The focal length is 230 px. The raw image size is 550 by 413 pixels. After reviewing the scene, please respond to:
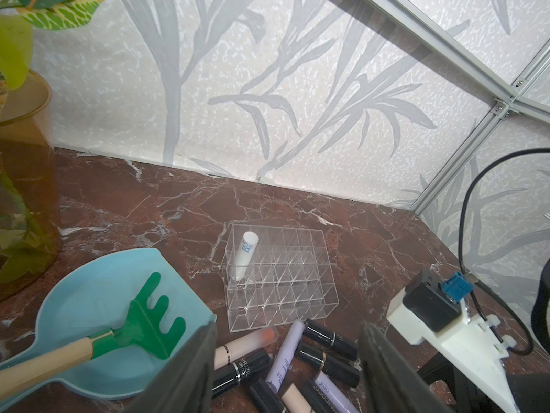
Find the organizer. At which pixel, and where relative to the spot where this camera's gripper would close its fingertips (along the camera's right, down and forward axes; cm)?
(281, 286), offset (0.5, 5.7, 23.6)

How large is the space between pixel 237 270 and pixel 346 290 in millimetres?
206

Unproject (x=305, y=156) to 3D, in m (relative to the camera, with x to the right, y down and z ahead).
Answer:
(0.078, -0.119, 0.584)

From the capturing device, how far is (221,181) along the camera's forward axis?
49.1cm

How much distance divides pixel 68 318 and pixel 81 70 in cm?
35.2

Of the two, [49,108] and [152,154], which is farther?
[152,154]

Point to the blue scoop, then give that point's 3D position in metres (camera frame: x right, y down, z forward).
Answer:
(75, 307), at (-0.197, 0.094, 0.239)

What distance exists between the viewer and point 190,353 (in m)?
0.078

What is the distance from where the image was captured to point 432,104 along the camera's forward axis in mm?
590

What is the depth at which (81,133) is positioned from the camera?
0.429 meters

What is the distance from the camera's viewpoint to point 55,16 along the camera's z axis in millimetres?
165

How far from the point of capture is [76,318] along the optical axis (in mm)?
234

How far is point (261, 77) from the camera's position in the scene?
1.475ft

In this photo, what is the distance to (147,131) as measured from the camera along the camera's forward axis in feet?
1.498

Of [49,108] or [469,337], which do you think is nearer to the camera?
[469,337]

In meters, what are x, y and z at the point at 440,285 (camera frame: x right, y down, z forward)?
(0.130, 0.058, 0.175)

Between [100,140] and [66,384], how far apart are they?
393mm

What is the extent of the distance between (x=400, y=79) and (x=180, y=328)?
0.622m
